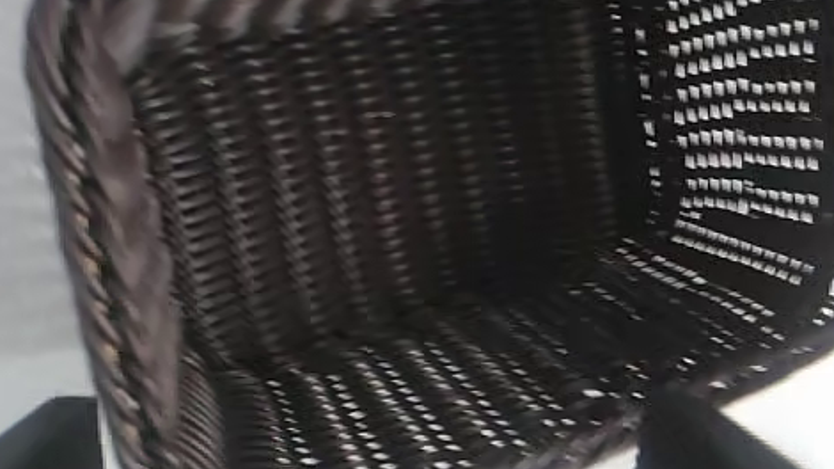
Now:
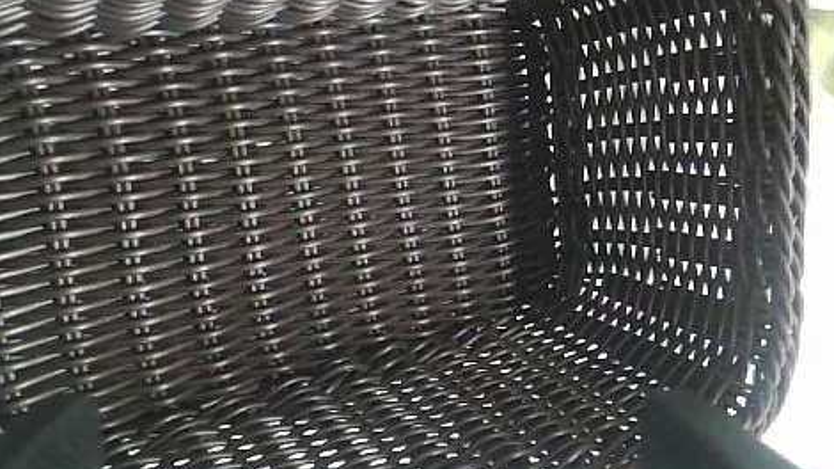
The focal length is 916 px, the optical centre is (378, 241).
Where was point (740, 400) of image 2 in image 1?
[827, 312]
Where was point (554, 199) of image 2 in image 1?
[650, 143]
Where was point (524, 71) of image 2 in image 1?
[618, 29]
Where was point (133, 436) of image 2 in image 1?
[295, 358]
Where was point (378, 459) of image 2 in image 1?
[496, 370]
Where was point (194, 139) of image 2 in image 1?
[329, 116]
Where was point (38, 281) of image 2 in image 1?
[216, 238]
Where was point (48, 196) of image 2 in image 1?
[221, 170]
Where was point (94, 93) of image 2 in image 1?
[249, 84]
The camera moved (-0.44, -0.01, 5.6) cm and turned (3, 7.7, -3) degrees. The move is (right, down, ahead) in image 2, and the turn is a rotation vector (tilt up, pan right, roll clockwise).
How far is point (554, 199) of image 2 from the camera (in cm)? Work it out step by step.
In image 1: (650, 143)
Lens distortion: small
Corrected for the turn = (650, 143) rotated by (-3, -7.7, 3) degrees = (523, 204)
Parallax in x = 523 - 554 = -31 px
Pixels from centre = 523 - 378 = 145 px
Depth = (focal length · move right - pixels from centre · move ahead) / parallax = (916 · (-0.44) - 145 · 5.6) / (-31) = (-403.04 - 812) / (-31) = -1215.04 / (-31) = 39.2 cm
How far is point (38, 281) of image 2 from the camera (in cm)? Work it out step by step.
In image 1: (216, 238)
Lens distortion: small
Corrected for the turn = (216, 238) rotated by (-3, -7.7, 3) degrees = (84, 275)
Parallax in x = 84 - 38 = 46 px
Pixels from centre = 84 - 378 = -294 px
Depth = (focal length · move right - pixels from centre · move ahead) / parallax = (916 · (-0.44) - (-294) · 5.6) / 46 = (-403.04 - (-1646.4)) / 46 = 1243.36 / 46 = 27.0 cm
